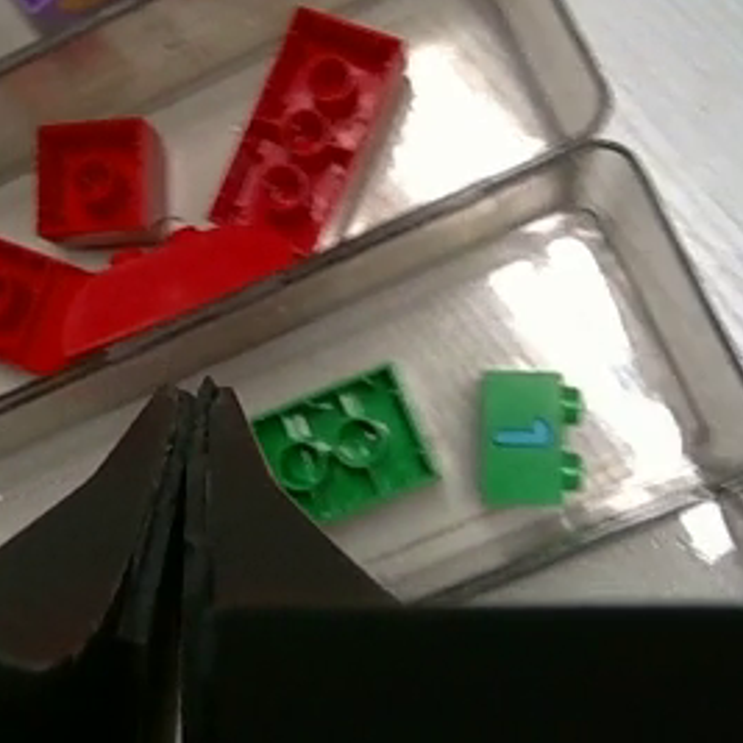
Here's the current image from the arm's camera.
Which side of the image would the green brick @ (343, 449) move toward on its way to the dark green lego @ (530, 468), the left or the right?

right

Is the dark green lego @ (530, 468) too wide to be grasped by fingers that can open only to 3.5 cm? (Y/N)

N

